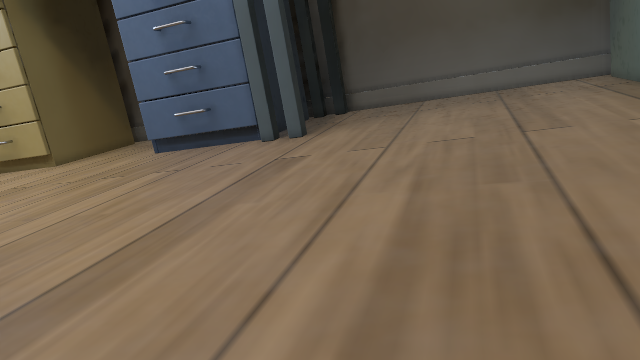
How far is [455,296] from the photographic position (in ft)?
1.040

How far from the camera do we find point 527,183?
534mm

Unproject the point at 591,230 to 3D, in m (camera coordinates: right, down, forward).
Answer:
(0.232, 0.043, 0.382)

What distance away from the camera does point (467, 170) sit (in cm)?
63.7

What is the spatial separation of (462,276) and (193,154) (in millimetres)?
1121

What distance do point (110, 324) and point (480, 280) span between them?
0.296 m

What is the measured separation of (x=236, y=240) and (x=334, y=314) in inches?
8.75

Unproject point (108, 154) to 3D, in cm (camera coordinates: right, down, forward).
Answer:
(-85.4, -10.3, 180.4)

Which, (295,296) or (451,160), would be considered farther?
(451,160)

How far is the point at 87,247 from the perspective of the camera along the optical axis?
0.589 metres

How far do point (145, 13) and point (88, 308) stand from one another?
1.247 m

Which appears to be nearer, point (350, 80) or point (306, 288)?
point (306, 288)

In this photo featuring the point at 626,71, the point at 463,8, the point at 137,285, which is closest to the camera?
the point at 137,285

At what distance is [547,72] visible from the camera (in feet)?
5.111

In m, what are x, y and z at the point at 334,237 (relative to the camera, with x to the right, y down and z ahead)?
(0.015, 0.061, 0.470)

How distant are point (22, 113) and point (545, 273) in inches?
72.96

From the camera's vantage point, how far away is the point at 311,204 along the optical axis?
605 millimetres

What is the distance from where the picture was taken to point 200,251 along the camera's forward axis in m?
0.499

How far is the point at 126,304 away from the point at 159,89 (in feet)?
3.840

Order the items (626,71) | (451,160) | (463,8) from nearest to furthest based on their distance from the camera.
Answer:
(451,160), (626,71), (463,8)

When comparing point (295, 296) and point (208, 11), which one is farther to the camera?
point (208, 11)

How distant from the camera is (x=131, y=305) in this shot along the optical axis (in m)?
0.394

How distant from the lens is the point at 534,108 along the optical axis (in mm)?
1079
